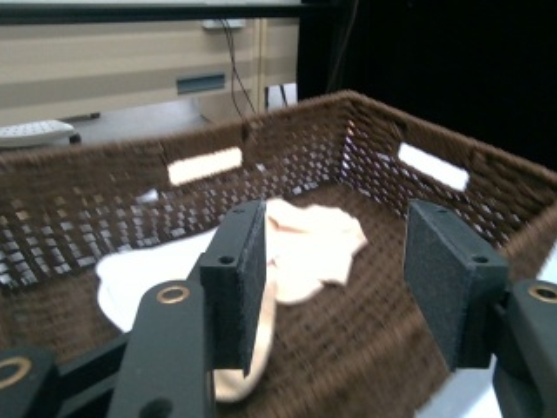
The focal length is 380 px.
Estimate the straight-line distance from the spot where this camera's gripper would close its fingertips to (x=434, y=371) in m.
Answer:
0.177

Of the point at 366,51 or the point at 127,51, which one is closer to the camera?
the point at 127,51

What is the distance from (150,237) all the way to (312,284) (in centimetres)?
16.0

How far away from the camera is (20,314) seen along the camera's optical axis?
0.972 feet

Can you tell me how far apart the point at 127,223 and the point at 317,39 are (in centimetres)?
142.5

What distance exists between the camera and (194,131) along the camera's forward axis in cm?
34.5

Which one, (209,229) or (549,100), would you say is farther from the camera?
(549,100)

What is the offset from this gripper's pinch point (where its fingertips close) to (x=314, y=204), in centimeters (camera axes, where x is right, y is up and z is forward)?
(2.7, 0.7, 33.4)

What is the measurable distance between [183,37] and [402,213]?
133.5 centimetres

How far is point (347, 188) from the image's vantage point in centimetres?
47.8

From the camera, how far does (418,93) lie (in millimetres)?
1502

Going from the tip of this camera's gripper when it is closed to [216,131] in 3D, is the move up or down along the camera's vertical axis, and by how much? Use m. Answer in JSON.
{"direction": "up", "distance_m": 0.075}

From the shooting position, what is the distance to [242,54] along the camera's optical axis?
5.405 feet

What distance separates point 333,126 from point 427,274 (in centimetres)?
37.2

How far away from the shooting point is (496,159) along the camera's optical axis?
1.063ft

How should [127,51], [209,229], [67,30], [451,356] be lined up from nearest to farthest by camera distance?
[451,356], [209,229], [67,30], [127,51]

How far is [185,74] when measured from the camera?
1.551m

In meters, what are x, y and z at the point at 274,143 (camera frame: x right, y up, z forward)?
(-0.004, 0.070, 0.404)

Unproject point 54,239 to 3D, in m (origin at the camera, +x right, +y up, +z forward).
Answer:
(-0.181, -0.025, 0.315)

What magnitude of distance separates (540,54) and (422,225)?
1359 millimetres

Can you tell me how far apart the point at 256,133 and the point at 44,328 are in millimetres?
245

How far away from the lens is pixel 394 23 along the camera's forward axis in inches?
59.26

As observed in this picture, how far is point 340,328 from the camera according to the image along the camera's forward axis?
11.98 inches

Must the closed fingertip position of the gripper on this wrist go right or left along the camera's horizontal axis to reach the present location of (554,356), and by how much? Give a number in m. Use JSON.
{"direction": "right", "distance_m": 0.025}

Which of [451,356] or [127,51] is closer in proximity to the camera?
[451,356]

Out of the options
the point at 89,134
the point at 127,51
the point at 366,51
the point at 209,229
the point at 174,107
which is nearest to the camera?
the point at 209,229

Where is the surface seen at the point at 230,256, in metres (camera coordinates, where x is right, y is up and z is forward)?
(-0.010, -0.010, 0.078)
